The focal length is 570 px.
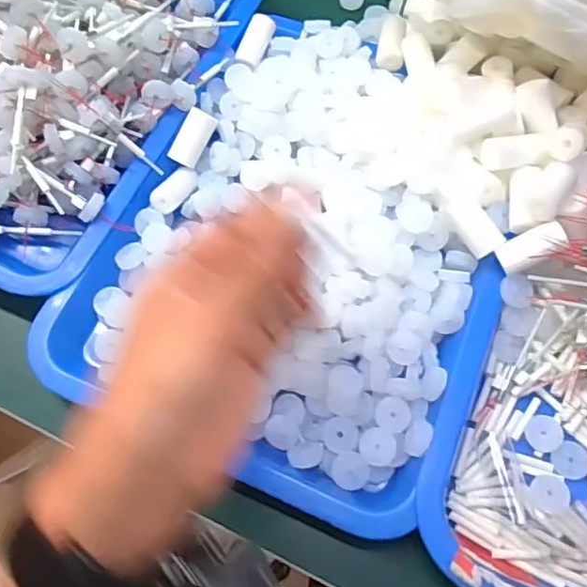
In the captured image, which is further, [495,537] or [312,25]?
[312,25]

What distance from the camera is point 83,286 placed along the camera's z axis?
370 mm

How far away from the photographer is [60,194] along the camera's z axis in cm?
36.1

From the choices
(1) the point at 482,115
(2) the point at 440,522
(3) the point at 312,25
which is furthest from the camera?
(3) the point at 312,25

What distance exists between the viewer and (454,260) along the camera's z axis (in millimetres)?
375

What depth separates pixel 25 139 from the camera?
0.362 meters

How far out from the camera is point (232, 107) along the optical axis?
0.412 m

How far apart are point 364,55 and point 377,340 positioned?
0.219 meters

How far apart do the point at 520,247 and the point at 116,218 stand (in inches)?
10.22

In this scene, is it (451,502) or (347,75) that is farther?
(347,75)

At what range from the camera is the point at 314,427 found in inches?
13.63

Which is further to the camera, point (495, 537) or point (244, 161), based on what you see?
point (244, 161)

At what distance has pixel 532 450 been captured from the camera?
344mm

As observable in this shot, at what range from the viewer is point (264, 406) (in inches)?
13.89

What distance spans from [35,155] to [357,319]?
236mm

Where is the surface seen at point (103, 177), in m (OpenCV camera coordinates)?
(-0.129, -0.079, 0.385)

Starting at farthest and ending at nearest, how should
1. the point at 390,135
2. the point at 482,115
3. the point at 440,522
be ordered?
the point at 390,135 > the point at 482,115 > the point at 440,522

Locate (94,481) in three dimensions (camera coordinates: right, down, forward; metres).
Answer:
(-0.073, 0.068, 0.212)

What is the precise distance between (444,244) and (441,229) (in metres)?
0.012

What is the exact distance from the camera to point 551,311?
356mm

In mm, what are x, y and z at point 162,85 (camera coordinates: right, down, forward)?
(-91, -144, 388)

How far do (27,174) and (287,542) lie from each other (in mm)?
274

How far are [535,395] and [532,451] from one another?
33mm
